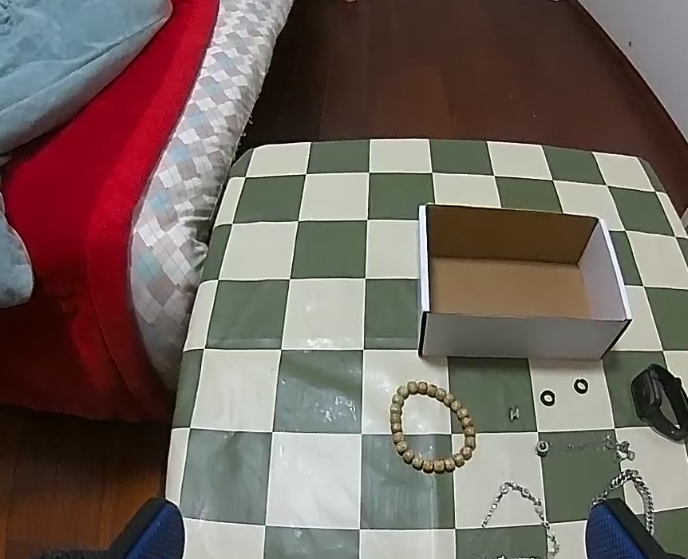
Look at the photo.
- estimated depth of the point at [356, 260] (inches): 19.8
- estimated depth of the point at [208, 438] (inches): 15.7
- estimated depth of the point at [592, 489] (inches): 13.5
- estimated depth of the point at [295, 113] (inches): 56.7
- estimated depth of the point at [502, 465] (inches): 14.4
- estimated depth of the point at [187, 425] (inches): 16.0
